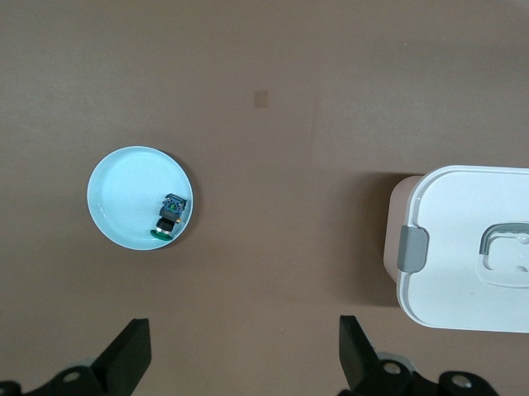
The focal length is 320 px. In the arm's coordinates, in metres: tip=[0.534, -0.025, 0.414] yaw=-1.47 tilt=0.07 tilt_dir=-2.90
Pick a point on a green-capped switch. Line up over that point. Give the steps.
Green-capped switch: pixel (169, 218)
Where the gripper would land: (259, 199)
Gap right in the picture ~ -0.155 m
Gap up in the picture ~ -0.025 m
Picture right, in the arm's axes = (cos(yaw), sin(yaw)) = (cos(-1.47), sin(-1.47)) = (0.101, -0.995)
Picture up, in the arm's axes = (-sin(yaw), cos(yaw)) = (0.995, 0.101)
Move = gap right * picture right + gap up * picture up = -0.155 * (0.101, -0.995) + (-0.025) * (0.995, 0.101) = (-0.041, 0.152) m
Goal = tip + move = (0.534, -0.025) + (-0.041, 0.152) = (0.493, 0.127) m
Distance to move = sqrt((-0.041)**2 + 0.152**2) = 0.157 m
Lined up before the move (within 0.02 m)? 0.157 >= 0.02, so no
